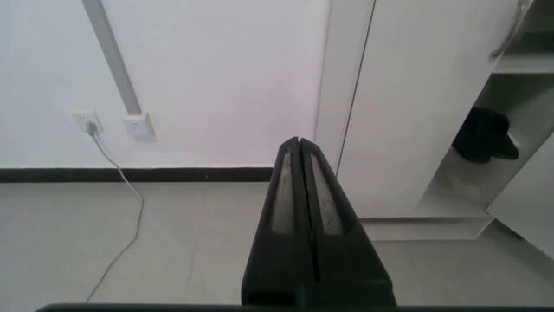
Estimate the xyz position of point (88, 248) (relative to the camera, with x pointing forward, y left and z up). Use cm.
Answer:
(74.9, 48.9, -23.5)

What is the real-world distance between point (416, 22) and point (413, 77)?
0.283 ft

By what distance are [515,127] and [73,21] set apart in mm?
985

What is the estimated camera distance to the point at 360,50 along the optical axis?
41.6cm

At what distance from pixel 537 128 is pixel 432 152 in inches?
8.96

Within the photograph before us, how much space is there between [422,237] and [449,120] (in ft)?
1.35

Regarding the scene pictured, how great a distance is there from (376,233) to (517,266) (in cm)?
37.1

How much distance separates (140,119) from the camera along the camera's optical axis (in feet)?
2.40

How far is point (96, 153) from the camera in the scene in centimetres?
82.5

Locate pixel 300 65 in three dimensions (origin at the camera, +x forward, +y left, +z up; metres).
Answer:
(0.676, -0.063, 0.222)

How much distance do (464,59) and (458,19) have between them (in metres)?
0.07

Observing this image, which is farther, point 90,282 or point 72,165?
point 72,165

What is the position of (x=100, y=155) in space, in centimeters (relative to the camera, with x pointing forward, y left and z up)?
(83.0, 50.6, 1.0)

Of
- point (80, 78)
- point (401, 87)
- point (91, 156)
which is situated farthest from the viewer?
point (91, 156)

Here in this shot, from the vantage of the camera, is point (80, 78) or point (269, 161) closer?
point (80, 78)

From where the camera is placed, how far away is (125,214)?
819 millimetres

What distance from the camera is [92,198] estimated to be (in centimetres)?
85.1

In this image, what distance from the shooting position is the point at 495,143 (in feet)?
1.99

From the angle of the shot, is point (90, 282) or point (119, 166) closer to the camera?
point (90, 282)

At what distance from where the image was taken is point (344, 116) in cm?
49.4

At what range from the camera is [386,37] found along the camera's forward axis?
15.96 inches

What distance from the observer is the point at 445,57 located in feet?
1.41

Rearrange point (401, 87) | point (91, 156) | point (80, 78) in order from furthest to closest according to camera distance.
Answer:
point (91, 156)
point (80, 78)
point (401, 87)
